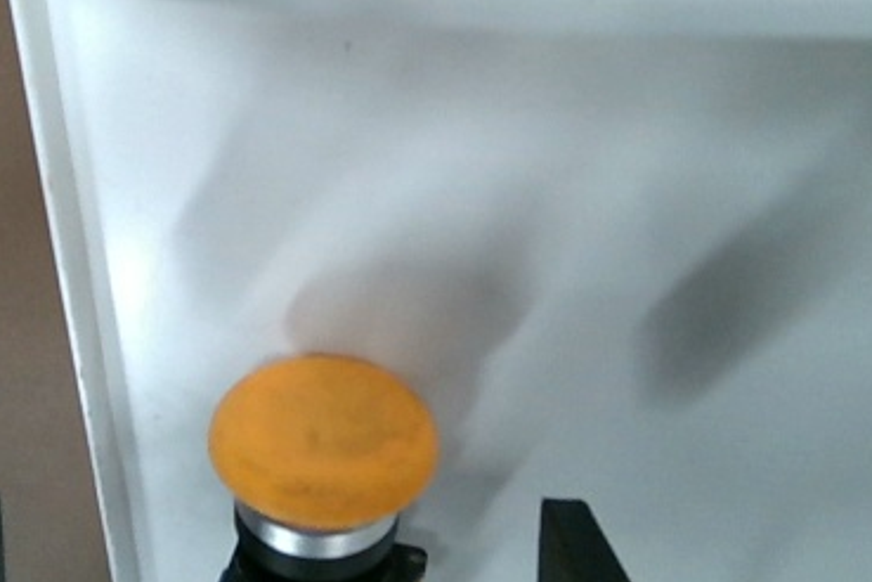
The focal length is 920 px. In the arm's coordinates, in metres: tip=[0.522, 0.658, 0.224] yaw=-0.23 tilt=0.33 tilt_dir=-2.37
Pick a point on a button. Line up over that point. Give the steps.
Button: pixel (322, 436)
Where the gripper would land: (281, 513)
Offset right in the image ~ 0.006 m
Offset up in the image ~ 0.011 m
Image right, in the arm's axes = (cos(yaw), sin(yaw)) = (cos(-0.23), sin(-0.23)) = (0.974, -0.228)
Image up, in the arm's axes = (-sin(yaw), cos(yaw)) = (0.228, 0.974)
Move = offset right * image right + offset up * image up = 0.006 * (0.974, -0.228) + 0.011 * (0.228, 0.974) = (0.008, 0.009) m
New position = tip + move = (0.522, 0.658) + (0.008, 0.009) = (0.530, 0.667) m
Distance to move = sqrt(0.008**2 + 0.009**2) = 0.012 m
Lined up already (within 0.02 m)? 0.012 < 0.02, so yes
